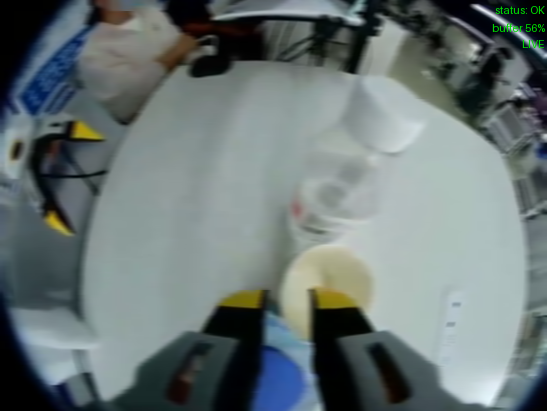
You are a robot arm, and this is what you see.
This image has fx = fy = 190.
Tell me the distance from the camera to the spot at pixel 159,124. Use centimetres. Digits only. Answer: 27.8
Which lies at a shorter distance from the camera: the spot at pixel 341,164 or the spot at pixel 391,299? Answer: spot at pixel 341,164
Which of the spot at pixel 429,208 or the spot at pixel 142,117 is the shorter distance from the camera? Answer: spot at pixel 429,208
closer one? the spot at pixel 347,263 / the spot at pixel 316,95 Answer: spot at pixel 347,263
